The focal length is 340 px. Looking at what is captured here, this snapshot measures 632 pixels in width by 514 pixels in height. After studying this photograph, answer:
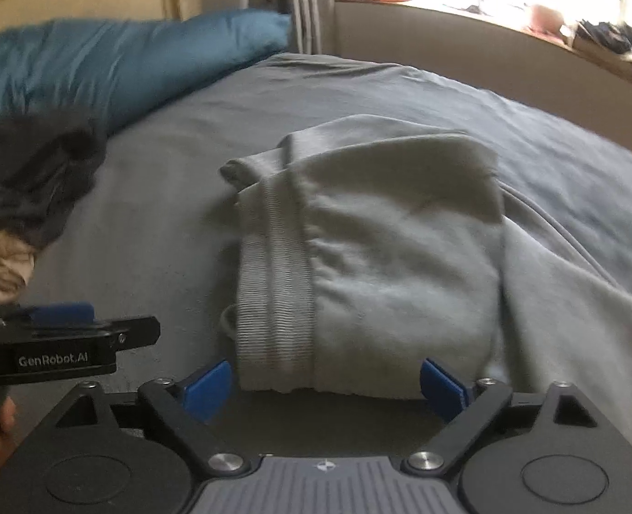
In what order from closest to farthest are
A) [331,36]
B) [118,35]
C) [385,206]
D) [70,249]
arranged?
1. [385,206]
2. [70,249]
3. [118,35]
4. [331,36]

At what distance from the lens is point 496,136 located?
45.8cm

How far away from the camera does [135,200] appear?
1.201 feet

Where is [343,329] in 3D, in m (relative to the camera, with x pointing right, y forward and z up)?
(0.014, 0.175, -0.037)

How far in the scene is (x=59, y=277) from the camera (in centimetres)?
28.6

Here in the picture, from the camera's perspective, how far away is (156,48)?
0.541 m

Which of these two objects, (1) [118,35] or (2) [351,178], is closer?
(2) [351,178]

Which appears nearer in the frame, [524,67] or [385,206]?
[385,206]

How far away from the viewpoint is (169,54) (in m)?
0.555

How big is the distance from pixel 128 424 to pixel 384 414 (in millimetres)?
152

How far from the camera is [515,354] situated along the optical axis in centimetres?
18.5

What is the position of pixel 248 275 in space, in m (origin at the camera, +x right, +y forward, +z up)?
(-0.043, 0.219, -0.012)

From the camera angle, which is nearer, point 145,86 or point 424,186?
point 424,186

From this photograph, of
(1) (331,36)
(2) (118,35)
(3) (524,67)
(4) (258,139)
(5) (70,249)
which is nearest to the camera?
(5) (70,249)

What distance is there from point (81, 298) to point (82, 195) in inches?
7.88

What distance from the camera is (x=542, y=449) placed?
54 mm

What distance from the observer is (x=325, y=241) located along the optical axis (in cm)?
22.7

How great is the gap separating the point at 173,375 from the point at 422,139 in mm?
269

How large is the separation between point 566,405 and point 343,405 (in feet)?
0.458

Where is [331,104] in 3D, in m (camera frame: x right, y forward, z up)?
(0.024, 0.532, 0.256)

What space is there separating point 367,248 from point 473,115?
0.446 metres

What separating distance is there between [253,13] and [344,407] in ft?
3.292

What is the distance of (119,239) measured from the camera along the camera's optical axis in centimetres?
31.8
